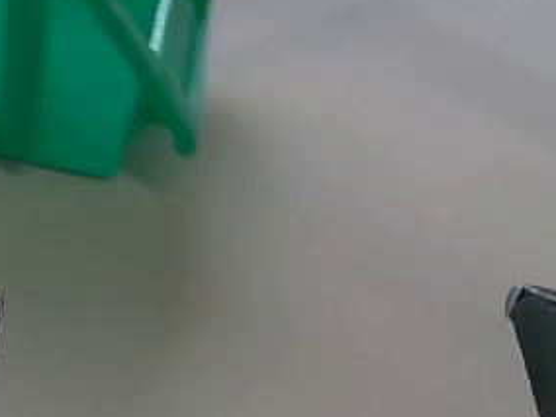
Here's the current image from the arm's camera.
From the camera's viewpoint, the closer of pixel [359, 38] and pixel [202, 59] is pixel [202, 59].
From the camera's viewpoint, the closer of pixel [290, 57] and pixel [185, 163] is pixel [185, 163].
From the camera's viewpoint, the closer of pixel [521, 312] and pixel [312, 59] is pixel [521, 312].
